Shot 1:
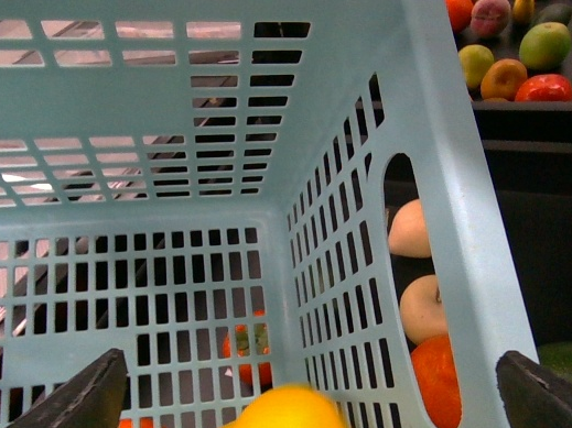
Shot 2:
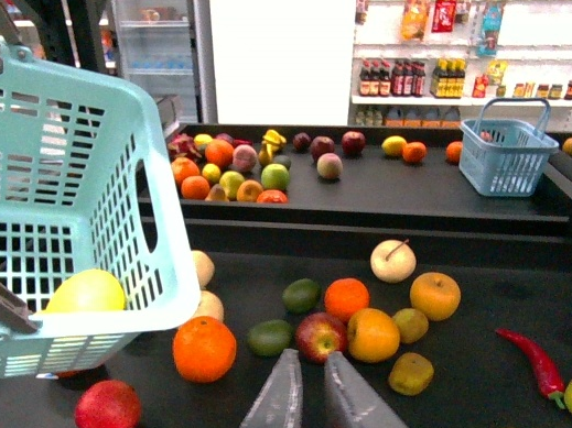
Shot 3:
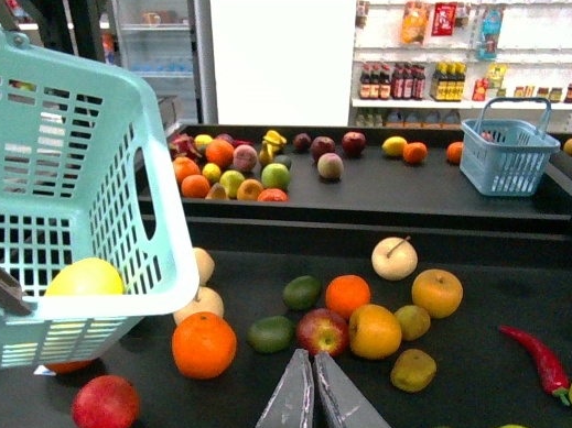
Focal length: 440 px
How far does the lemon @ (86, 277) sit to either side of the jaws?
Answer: left 18.2 cm
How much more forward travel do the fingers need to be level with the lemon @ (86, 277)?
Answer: 27.3 cm
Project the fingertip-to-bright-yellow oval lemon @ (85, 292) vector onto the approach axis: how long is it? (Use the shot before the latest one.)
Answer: 27.6 cm
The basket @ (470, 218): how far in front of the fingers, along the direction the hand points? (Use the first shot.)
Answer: 5.3 cm
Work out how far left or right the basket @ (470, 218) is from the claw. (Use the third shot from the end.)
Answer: right 5.5 cm
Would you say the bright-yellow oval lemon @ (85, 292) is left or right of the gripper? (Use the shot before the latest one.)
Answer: left
